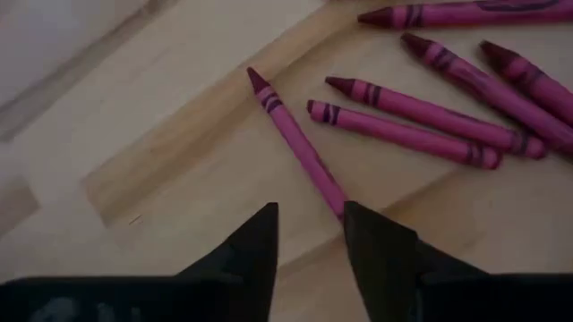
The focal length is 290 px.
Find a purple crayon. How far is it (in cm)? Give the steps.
Location: (464, 152)
Edge pixels: (308, 109), (500, 162)
Size in pixels = sqrt((500 - 308)**2 + (162 - 109)**2) = 199 px
Real size ~ 8.2 cm
Depth = focal length * real size / size in pixels = 290 * 8.2 / 199 = 11.9 cm
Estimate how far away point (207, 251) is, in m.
0.147
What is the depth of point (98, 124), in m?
0.149
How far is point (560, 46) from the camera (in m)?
0.116
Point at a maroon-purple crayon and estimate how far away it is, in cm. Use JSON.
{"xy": [492, 92], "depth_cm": 11.6}
